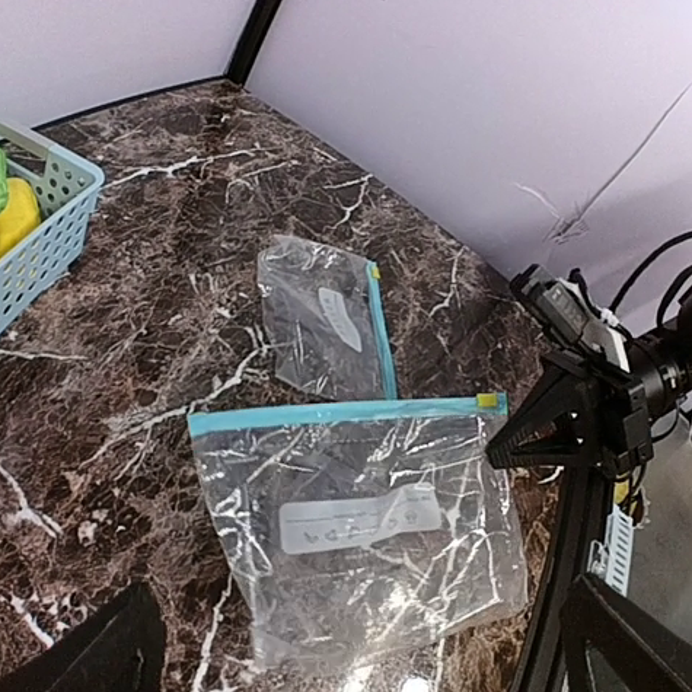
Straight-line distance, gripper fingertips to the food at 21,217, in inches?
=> Approx. 14 in
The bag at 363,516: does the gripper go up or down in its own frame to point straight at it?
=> Down
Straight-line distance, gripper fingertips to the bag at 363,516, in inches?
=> Approx. 10 in
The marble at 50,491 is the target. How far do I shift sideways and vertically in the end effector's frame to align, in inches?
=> 8 in left, 4 in down
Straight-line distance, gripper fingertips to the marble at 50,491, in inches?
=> Approx. 11 in
